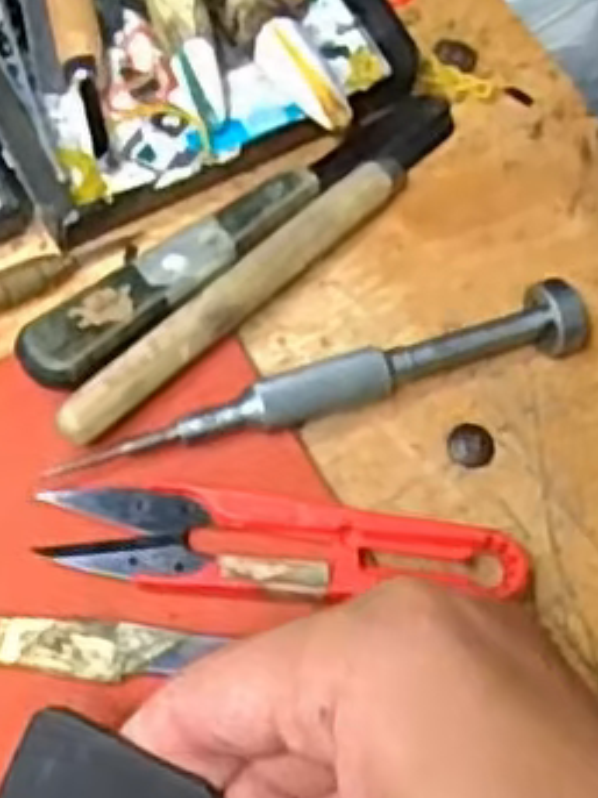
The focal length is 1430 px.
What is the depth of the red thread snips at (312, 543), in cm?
31.2
